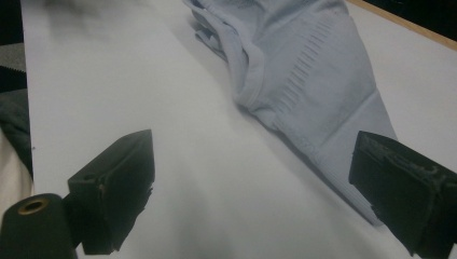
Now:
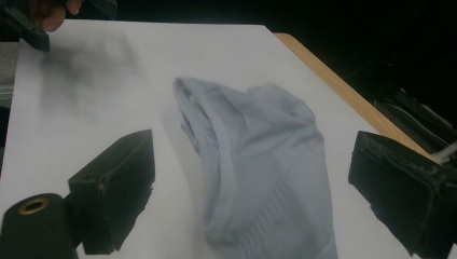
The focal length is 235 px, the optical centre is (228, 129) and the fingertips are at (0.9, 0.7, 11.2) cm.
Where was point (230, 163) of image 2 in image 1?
[253, 45]
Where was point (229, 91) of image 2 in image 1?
out of view
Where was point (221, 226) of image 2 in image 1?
[256, 88]
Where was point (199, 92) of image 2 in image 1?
[208, 0]
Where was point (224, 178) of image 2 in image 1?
[251, 54]
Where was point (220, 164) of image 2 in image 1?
[243, 47]
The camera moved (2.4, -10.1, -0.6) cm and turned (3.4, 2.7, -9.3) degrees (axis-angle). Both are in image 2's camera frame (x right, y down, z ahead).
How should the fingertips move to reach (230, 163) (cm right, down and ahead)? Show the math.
Same point in image 1: (253, 45)
Lens distortion: small
With the camera's turn undone = (253, 45) rotated by (-3.4, -2.7, 9.3) degrees = (253, 65)
Parallax in y = 65 - 163 = -98 px
Pixels from centre = 65 - 129 = -64 px
Depth = (focal length · move down - pixels from centre · move ahead) / parallax = (235 · (-10.1) - (-64) · (-0.6)) / (-98) = (-2373.5 - 38.4) / (-98) = -2411.9 / (-98) = 24.6 cm
Right of the camera = (x - centre x) · depth / focal length = (230 - 228) · 24.6 / 235 = 0.2 cm
Down from the camera = (y - centre y) · depth / focal length = (163 - 129) · 24.6 / 235 = 3.6 cm
Offset = (right, down, depth) - fingertips = (0.2, 3.6, 24.6) - (0.9, 0.7, 11.2) = (-0.7, 2.9, 13.4) cm
Between the fingers? no
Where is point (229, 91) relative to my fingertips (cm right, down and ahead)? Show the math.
Same point in image 1: out of view, so can't triangulate
Depth ≈ 29.6 cm
Right of the camera = (x - centre x) · depth / focal length = (229 - 228) · 29.6 / 235 = 0.1 cm
Down from the camera = (y - centre y) · depth / focal length = (91 - 129) · 29.6 / 235 = -4.8 cm
Offset = (right, down, depth) - fingertips = (0.1, -4.8, 29.6) - (0.9, 0.7, 11.2) = (-0.8, -5.5, 18.4) cm
Between the fingers? no
